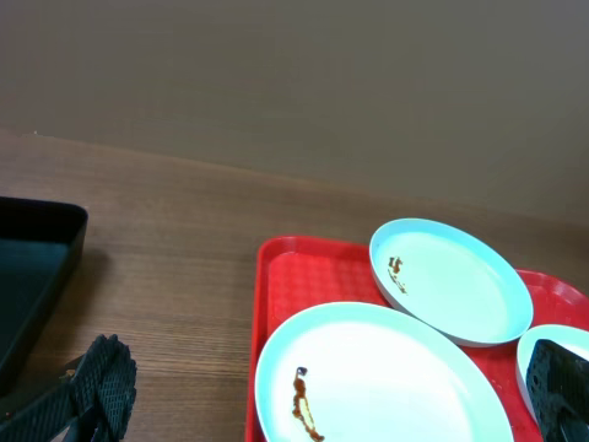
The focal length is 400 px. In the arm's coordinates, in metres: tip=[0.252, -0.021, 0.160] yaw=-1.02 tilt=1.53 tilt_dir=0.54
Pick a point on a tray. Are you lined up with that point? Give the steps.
Tray: pixel (304, 276)
Spot straight below the gripper: below the image
Gap right in the image ≈ 0.016 m
Gap up in the image ≈ 0.267 m
Image right, in the arm's axes = (cos(yaw), sin(yaw)) = (cos(-1.02), sin(-1.02)) = (0.523, -0.852)
Image up, in the arm's axes = (-sin(yaw), cos(yaw)) = (0.852, 0.523)
Move = gap right · image right + gap up · image up = 0.016 · (0.523, -0.852) + 0.267 · (0.852, 0.523) = (0.236, 0.126) m
Target = tip + move = (0.252, -0.021) + (0.236, 0.126) = (0.488, 0.105) m
Distance to move = √(0.236² + 0.126²) = 0.268 m
Lined up (within 0.02 m)? 0.268 ≥ 0.02, so no
